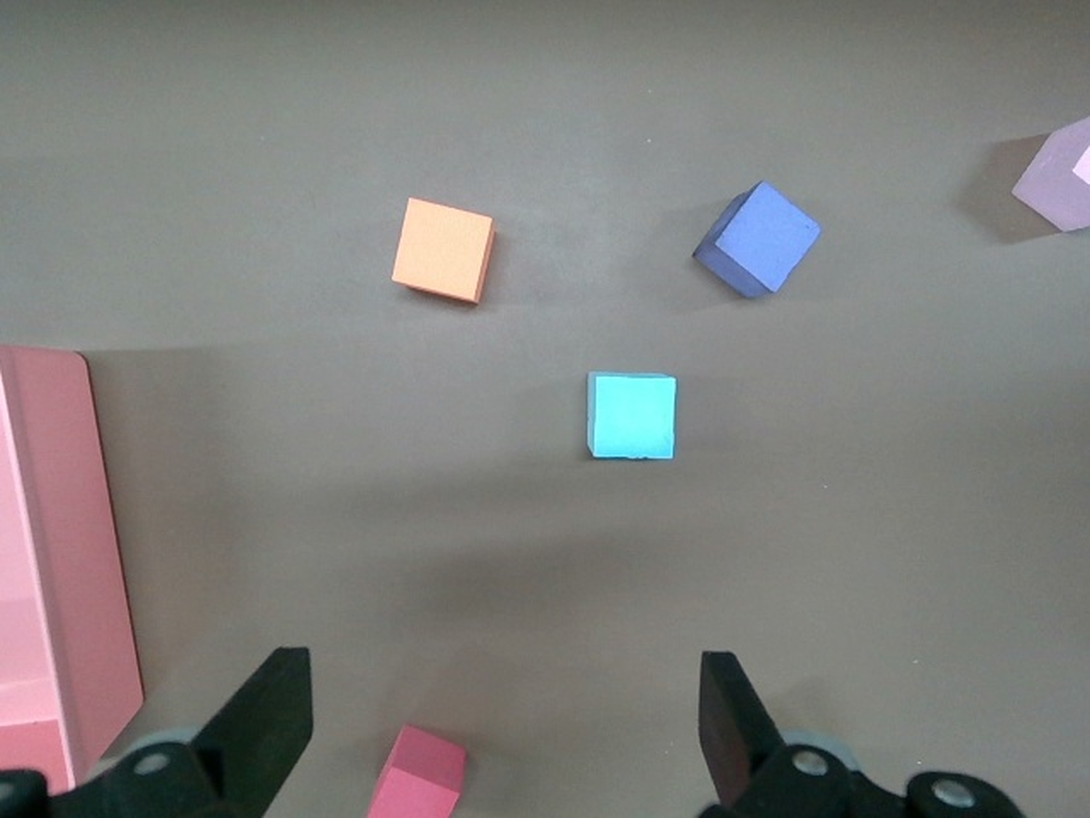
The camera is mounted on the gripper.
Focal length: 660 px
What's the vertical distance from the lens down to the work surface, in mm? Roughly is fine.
The camera is at 542 mm.
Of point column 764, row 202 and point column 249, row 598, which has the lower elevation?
Point column 249, row 598 is lower.
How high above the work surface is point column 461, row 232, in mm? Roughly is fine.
Its height is 64 mm.
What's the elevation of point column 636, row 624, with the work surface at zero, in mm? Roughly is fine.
Its height is 0 mm.
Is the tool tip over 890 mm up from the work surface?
no
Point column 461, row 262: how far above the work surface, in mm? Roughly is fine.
Its height is 63 mm.
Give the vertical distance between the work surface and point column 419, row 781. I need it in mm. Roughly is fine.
Its height is 58 mm.
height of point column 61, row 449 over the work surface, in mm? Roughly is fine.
Its height is 55 mm.
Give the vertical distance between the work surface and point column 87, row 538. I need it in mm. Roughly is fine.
Its height is 42 mm.
